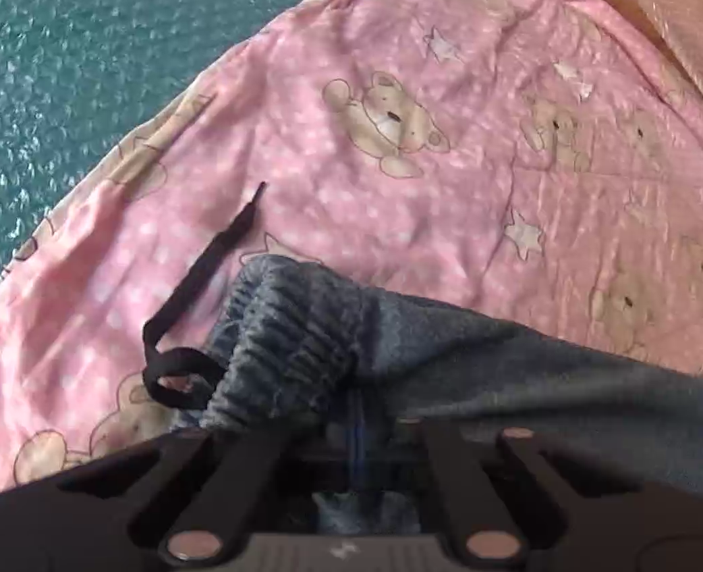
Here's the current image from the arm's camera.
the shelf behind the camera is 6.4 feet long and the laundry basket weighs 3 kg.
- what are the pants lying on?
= a pink patterned blanket
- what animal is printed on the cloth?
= teddy bears
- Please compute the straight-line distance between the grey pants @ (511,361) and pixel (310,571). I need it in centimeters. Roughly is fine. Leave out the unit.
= 14
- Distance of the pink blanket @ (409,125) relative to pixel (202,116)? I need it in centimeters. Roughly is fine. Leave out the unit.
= 10
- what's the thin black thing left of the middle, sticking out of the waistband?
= a drawstring
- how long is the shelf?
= the shelf is 6.4 feet long.
